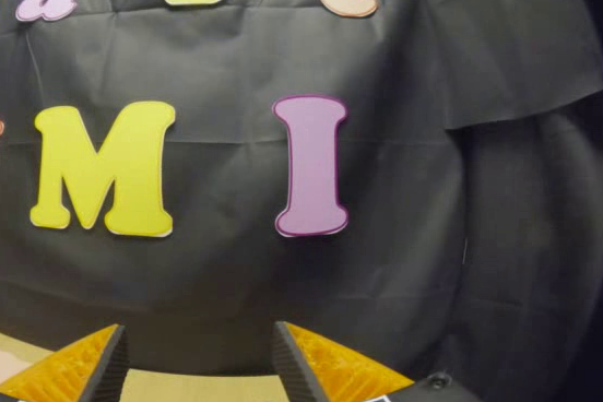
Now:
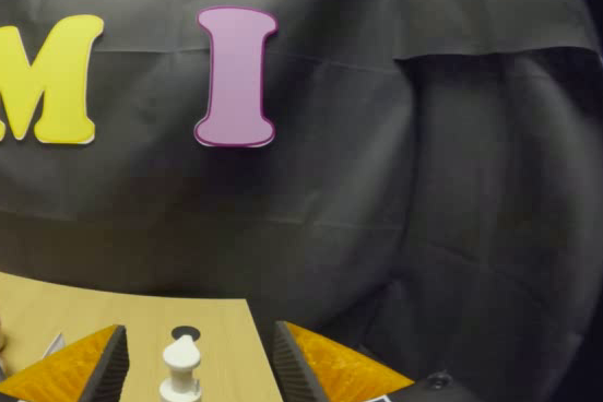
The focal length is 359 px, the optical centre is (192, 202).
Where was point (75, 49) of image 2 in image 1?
[147, 139]
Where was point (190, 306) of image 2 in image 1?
[269, 383]
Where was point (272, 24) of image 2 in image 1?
[342, 111]
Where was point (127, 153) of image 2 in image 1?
[206, 245]
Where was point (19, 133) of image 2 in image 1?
[86, 222]
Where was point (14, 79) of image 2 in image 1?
[78, 165]
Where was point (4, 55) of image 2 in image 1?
[65, 137]
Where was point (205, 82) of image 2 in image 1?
[284, 174]
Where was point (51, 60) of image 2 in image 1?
[120, 149]
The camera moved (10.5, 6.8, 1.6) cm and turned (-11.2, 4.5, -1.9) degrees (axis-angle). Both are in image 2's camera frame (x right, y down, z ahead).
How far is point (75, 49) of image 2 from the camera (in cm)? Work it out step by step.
Match in image 1: (147, 139)
Lens distortion: too large to triangulate
Depth ≈ 72.3 cm
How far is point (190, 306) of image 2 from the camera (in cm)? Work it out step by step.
Match in image 1: (269, 383)
Lens distortion: too large to triangulate
Depth ≈ 79.2 cm
